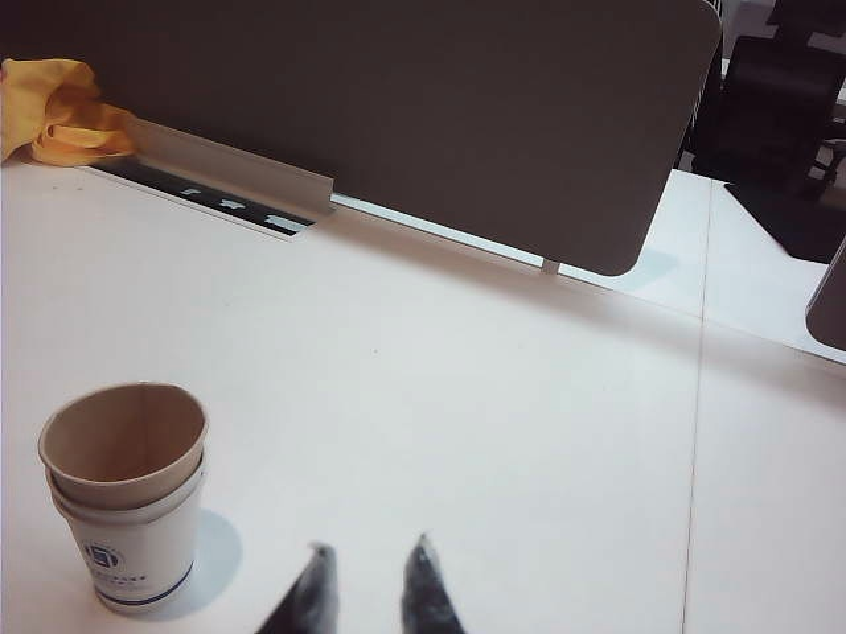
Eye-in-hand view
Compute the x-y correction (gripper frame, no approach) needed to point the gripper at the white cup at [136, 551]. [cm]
14.4 cm left, then 18.3 cm down.
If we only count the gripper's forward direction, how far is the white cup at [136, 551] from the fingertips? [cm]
13.5 cm.
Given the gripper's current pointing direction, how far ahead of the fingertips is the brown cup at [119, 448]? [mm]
188 mm.
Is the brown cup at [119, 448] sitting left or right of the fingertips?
Left.
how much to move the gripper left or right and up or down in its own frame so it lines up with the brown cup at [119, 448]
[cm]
17.2 cm left, then 16.3 cm down.
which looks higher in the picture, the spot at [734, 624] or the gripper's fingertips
The gripper's fingertips.
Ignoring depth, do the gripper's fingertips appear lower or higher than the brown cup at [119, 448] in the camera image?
Lower.
